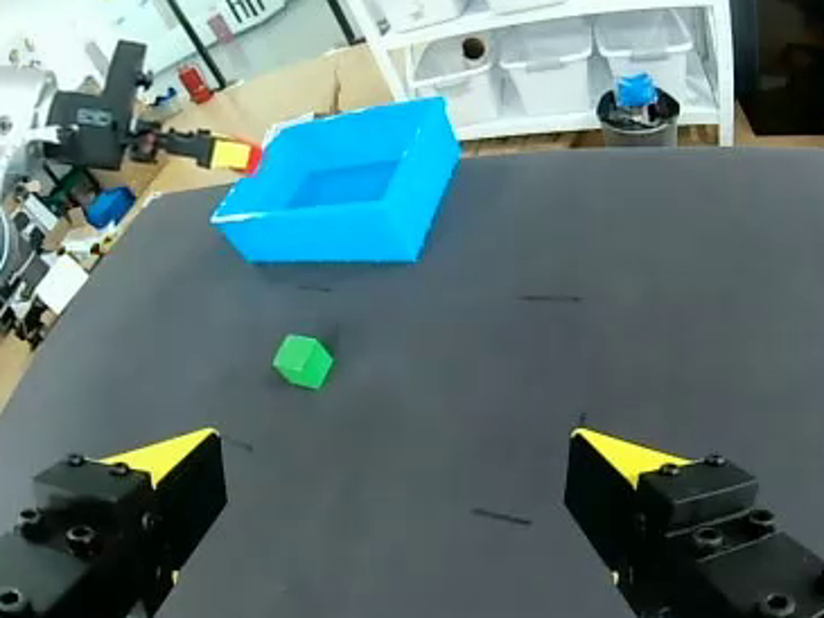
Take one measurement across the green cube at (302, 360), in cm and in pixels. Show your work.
Real size ≈ 4.3 cm
Edge pixels: (280, 349), (329, 374)
Apparent size = √((329 - 280)² + (374 - 349)²) = 55 px
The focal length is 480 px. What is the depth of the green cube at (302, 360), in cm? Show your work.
Depth = focal length · real size / apparent size = 480 · 4.3 / 55 = 37.5 cm
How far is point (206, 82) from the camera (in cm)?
392.5
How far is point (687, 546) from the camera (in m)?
0.058
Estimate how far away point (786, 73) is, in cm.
109.5
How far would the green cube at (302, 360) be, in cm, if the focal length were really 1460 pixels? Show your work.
Depth = focal length · real size / apparent size = 1460 · 4.3 / 55 = 114.1 cm
